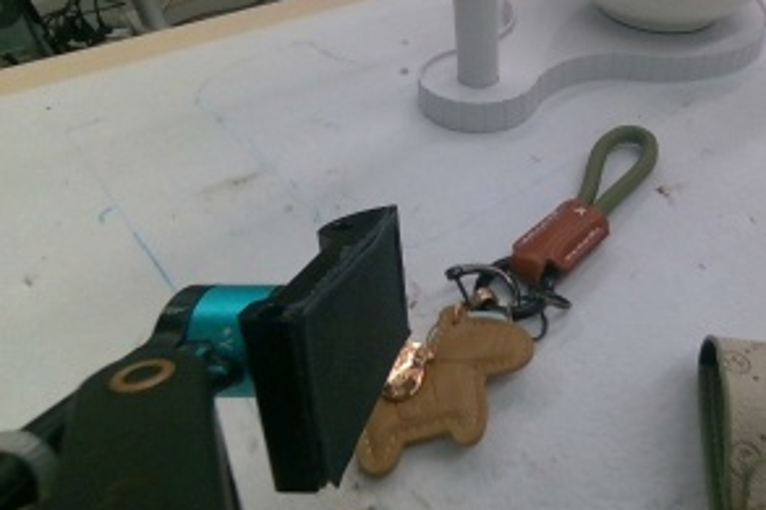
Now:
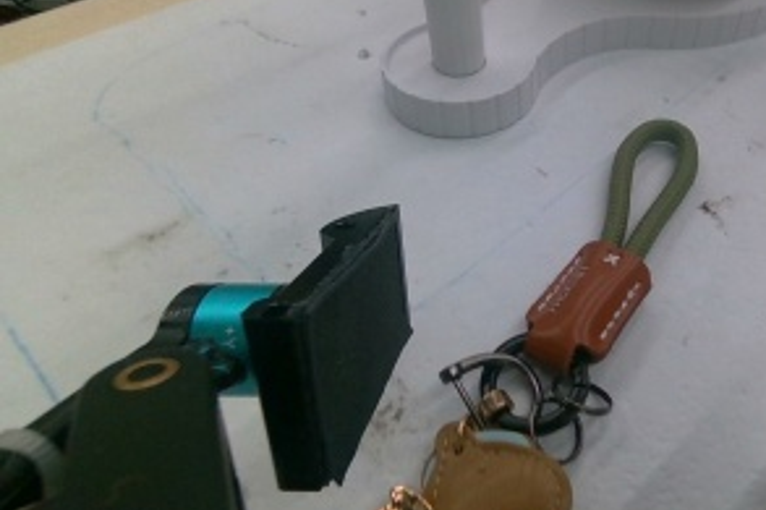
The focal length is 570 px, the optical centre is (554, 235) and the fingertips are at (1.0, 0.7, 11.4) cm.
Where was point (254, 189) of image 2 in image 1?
[314, 156]
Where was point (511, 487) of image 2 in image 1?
[490, 343]
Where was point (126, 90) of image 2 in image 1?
[220, 85]
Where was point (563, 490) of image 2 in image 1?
[527, 346]
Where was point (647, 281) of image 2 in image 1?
[605, 228]
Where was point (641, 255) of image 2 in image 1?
[604, 212]
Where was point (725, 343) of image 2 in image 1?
[663, 279]
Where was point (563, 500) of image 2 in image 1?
[527, 352]
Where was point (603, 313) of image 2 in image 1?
[570, 244]
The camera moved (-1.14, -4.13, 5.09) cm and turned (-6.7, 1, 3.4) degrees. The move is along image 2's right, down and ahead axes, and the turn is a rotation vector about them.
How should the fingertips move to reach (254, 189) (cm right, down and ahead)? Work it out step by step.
In image 1: (314, 156)
Lens distortion: small
Without the rotation = (314, 156) rotated by (6.7, -1, -3.4) degrees = (290, 101)
Shift in y = 101 − 189 = -88 px
Pixels from centre = 101 − 235 = -134 px
Depth = (focal length × move down − pixels from centre × move ahead) ÷ shift = (570 × (-4.13) − (-134) × 5.09) ÷ (-88) = (-2354.1 − (-682.06)) ÷ (-88) = -1672.04 ÷ (-88) = 19.0 cm
Right of the camera = (x − centre x) × depth ÷ focal length = (254 − 554) × 19.0 ÷ 570 = -10.0 cm
Down from the camera = (y − centre y) × depth ÷ focal length = (189 − 235) × 19.0 ÷ 570 = -1.5 cm
Offset = (right, down, depth) − fingertips = (-10.0, -1.5, 19.0) − (1.0, 0.7, 11.4) = (-11.0, -2.2, 7.6) cm
Would the fingertips close on that exact spot? no
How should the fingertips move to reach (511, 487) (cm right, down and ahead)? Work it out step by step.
In image 1: (490, 343)
Lens distortion: small
Without the rotation = (490, 343) rotated by (6.7, -1, -3.4) degrees = (485, 279)
Shift in y = 279 − 487 = -208 px
Pixels from centre = 279 − 235 = 44 px
Depth = (focal length × move down − pixels from centre × move ahead) ÷ shift = (570 × (-4.13) − 44 × 5.09) ÷ (-208) = (-2354.1 − 223.96) ÷ (-208) = -2578.06 ÷ (-208) = 12.4 cm
Right of the camera = (x − centre x) × depth ÷ focal length = (511 − 554) × 12.4 ÷ 570 = -0.9 cm
Down from the camera = (y − centre y) × depth ÷ focal length = (487 − 235) × 12.4 ÷ 570 = 5.5 cm
Offset = (right, down, depth) − fingertips = (-0.9, 5.5, 12.4) − (1.0, 0.7, 11.4) = (-1.9, 4.8, 1.0) cm
Would the fingertips close on that exact spot? no
